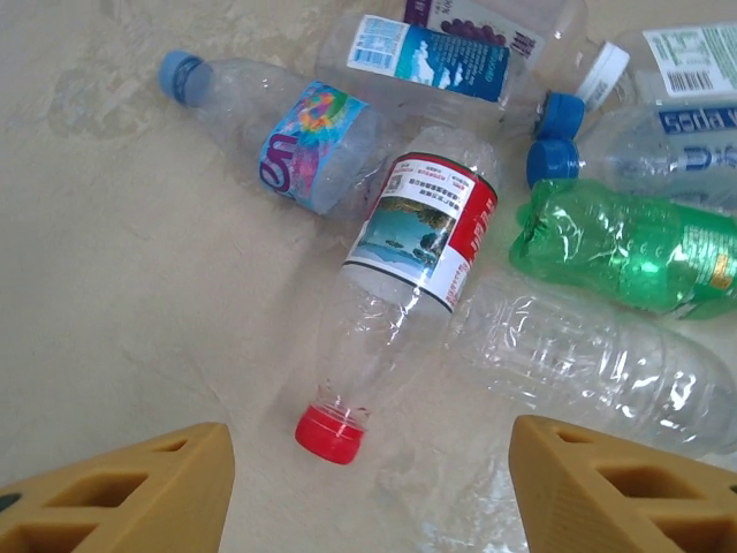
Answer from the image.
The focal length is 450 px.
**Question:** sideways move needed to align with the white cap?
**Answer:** Right: 14.7 cm

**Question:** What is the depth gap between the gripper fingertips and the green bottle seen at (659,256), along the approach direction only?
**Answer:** 13.5 cm

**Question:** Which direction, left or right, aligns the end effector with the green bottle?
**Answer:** Right

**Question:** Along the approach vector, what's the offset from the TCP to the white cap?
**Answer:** 22.8 cm

